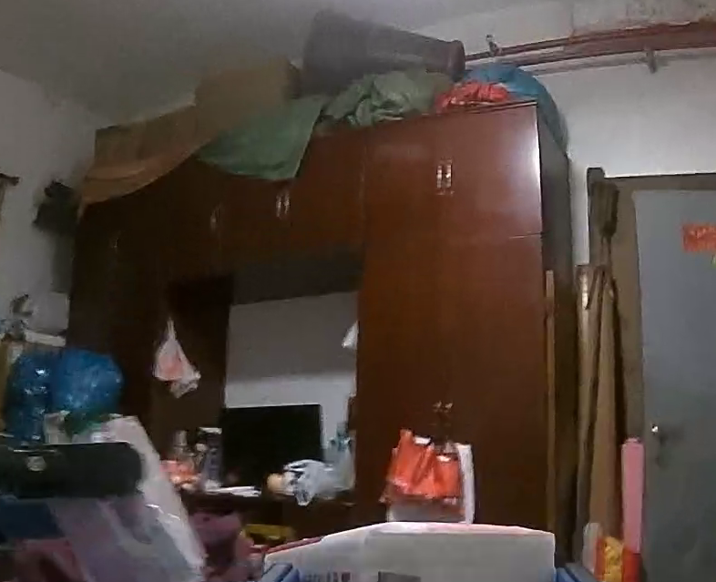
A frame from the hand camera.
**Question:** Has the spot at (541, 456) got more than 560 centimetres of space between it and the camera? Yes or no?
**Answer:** no

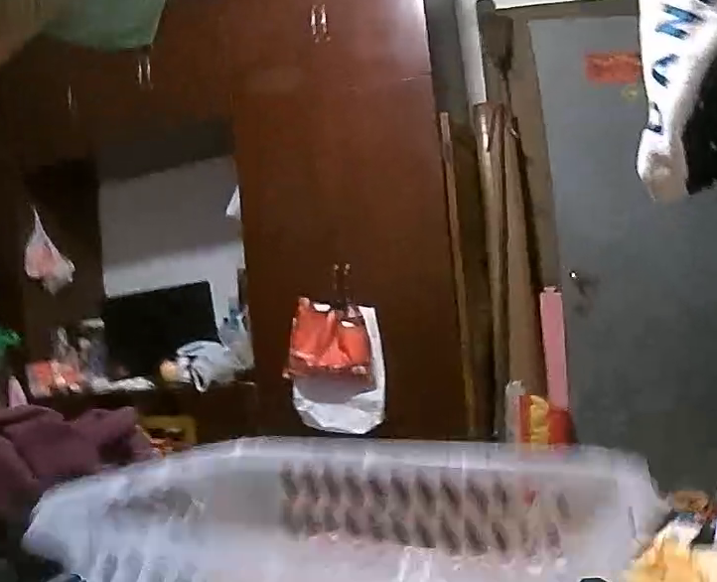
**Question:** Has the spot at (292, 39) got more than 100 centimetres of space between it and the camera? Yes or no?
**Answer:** yes

